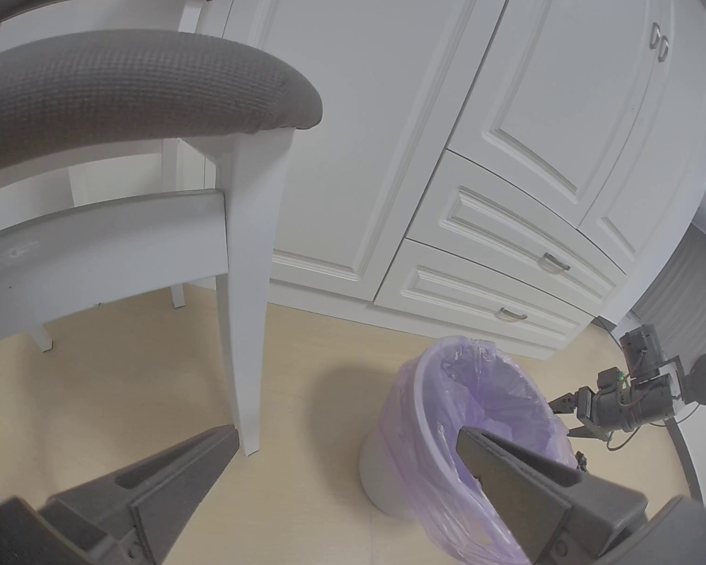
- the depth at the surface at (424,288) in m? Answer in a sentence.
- In camera coordinates, the surface at (424,288) has a depth of 0.558 m.
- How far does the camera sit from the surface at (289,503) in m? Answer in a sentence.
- The range from the camera to the surface at (289,503) is 0.260 m.
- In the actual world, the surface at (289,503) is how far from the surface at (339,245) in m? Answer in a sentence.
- The estimated distance from the surface at (339,245) to the surface at (289,503) is 0.465 m.
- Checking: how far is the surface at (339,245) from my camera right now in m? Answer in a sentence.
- The surface at (339,245) is at a depth of 0.492 m.
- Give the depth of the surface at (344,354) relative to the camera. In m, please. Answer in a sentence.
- The surface at (344,354) has a depth from the camera of 0.529 m.
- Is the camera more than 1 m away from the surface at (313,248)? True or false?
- false
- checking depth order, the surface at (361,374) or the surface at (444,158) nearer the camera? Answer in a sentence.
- Measured from the camera, the closer of the surface at (361,374) and the surface at (444,158) is the surface at (444,158).
